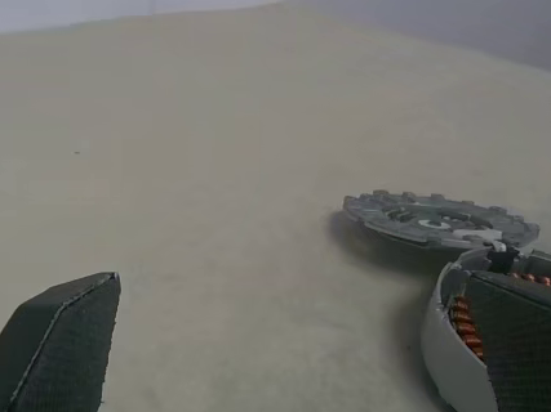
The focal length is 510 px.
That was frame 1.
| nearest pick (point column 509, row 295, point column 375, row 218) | point column 509, row 295 |
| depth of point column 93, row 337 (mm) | 82 |
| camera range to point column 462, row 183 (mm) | 316 |
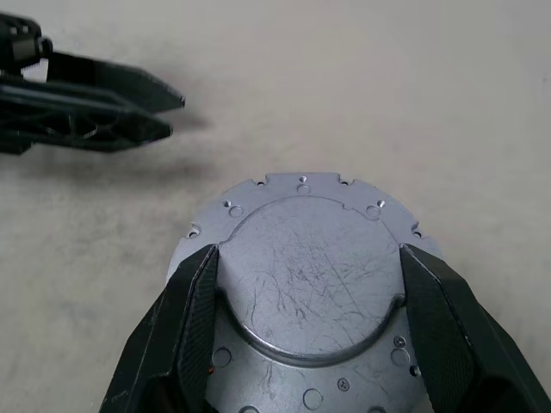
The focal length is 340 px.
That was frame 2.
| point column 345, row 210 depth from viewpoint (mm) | 111 |
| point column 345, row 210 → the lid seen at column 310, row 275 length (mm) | 26 |
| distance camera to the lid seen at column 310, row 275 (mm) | 97 |
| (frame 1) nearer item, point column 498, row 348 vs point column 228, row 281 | point column 498, row 348 |
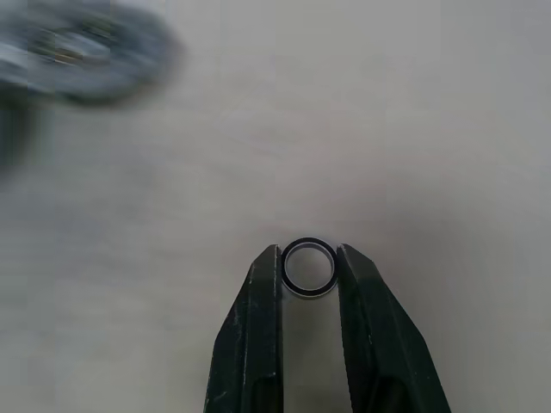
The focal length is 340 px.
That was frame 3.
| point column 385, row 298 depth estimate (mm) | 76 |
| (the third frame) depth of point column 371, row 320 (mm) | 71 |
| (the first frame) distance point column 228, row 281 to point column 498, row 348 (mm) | 140 |
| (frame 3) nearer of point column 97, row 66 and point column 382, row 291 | point column 382, row 291 |
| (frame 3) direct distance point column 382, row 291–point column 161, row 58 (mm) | 124 |
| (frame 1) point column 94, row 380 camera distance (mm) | 81 |
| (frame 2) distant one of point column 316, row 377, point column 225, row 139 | point column 225, row 139 |
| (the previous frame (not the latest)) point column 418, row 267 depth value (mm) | 88 |
